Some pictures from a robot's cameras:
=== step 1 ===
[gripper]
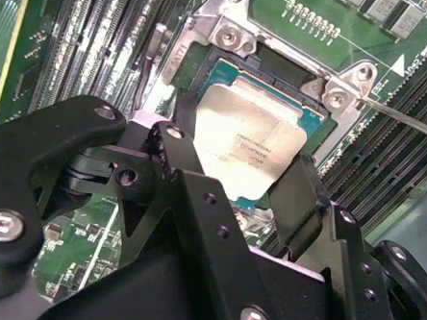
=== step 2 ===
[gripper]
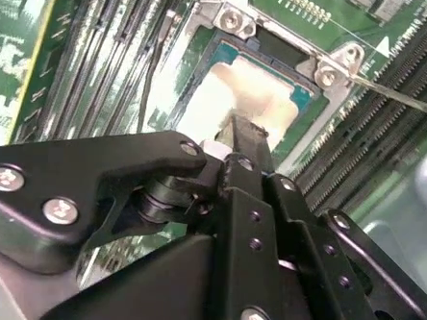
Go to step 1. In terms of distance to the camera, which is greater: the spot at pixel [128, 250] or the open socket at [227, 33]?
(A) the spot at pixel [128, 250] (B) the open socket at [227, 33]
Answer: B
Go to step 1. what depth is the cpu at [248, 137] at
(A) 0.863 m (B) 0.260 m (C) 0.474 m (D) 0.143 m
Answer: D
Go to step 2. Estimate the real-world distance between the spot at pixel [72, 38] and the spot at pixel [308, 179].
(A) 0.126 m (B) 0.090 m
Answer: A
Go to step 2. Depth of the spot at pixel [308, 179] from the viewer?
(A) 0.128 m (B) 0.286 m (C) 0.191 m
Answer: C
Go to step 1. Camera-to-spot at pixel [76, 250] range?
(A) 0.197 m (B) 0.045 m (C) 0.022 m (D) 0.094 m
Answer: A
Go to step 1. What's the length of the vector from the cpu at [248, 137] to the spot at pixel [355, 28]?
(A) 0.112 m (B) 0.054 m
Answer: B
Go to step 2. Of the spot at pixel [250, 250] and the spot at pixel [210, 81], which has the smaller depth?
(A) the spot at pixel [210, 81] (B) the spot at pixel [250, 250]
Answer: B
